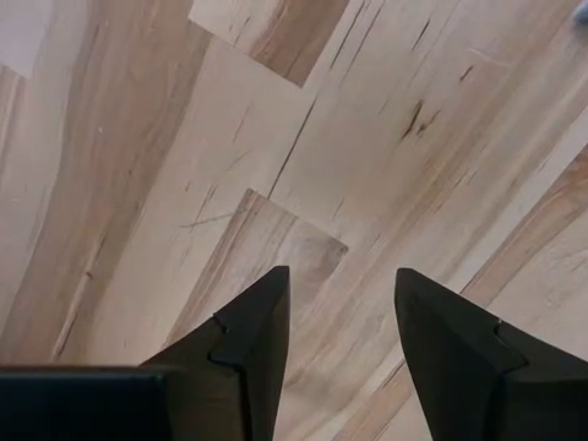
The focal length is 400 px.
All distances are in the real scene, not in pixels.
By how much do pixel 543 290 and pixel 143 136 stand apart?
156mm

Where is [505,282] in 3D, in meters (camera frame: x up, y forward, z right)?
(-0.023, 0.142, 0.078)

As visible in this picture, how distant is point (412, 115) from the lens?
12.9cm

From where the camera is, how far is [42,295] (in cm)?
17.5

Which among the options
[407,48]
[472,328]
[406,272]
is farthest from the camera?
[407,48]

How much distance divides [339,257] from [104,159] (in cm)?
9.6

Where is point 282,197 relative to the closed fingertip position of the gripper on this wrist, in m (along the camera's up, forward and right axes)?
(0.028, 0.036, -0.018)

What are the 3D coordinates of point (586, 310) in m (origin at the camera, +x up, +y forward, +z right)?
(-0.033, 0.141, 0.108)

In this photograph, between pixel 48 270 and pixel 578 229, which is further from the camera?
pixel 48 270

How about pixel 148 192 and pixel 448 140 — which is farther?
pixel 148 192

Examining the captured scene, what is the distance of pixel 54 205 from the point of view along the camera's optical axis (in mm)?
160

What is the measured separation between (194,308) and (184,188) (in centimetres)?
5.1

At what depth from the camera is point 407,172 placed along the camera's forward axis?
13.5 centimetres

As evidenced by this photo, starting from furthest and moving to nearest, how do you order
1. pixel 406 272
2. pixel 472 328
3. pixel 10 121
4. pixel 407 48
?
pixel 10 121
pixel 407 48
pixel 406 272
pixel 472 328

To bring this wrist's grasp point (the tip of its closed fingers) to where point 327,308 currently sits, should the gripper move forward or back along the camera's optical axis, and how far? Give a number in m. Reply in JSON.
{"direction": "forward", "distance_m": 0.047}

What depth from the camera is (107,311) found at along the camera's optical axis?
0.568 feet

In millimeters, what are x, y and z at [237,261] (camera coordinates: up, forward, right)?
(-16, 156, -22)

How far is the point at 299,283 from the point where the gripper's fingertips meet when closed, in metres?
0.05

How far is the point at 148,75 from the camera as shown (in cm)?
13.8

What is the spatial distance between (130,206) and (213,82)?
0.06m

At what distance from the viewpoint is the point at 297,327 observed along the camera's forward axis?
161 millimetres

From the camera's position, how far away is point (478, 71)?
0.401ft

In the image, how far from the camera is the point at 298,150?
0.455ft

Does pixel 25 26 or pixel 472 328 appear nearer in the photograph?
pixel 472 328

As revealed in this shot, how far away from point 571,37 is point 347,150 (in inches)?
2.93

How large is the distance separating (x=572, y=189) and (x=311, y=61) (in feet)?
0.32

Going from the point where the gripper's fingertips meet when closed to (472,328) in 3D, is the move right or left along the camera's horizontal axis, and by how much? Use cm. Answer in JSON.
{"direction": "right", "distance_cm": 1.8}
